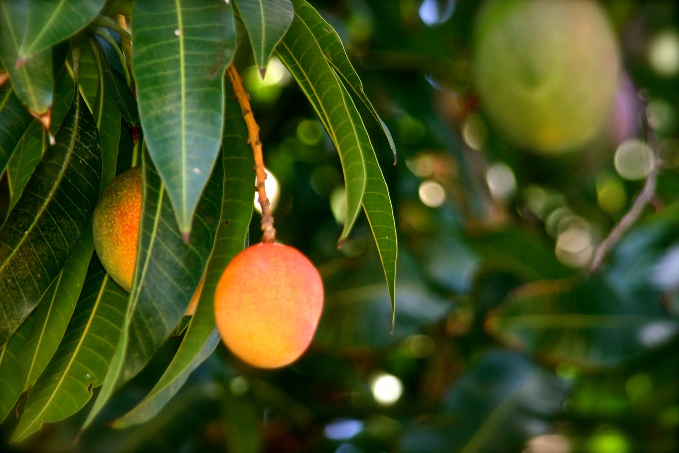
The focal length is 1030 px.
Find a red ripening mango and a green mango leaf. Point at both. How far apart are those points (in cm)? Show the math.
Red ripening mango: at (123, 230), depth ≈ 61.8 cm
Green mango leaf: at (214, 270), depth ≈ 63.2 cm
Offset across the image ≈ 5.8 cm
Depth offset = 63.2 - 61.8 = 1.4 cm
Total distance = √(offset across the image² + depth offset²) = √(5.8² + 1.4²) = 6.0 cm
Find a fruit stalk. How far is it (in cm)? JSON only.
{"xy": [256, 151], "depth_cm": 60.7}
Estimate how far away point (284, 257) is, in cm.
59.8
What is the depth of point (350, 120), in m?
0.605
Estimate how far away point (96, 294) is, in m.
0.681
